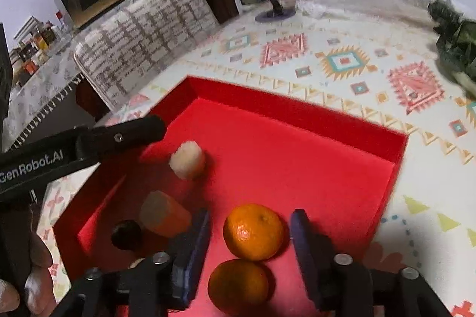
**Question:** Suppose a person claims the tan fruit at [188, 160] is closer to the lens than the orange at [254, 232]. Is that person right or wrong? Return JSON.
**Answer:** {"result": "wrong"}

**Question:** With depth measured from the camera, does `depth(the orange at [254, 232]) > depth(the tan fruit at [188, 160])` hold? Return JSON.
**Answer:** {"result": "no"}

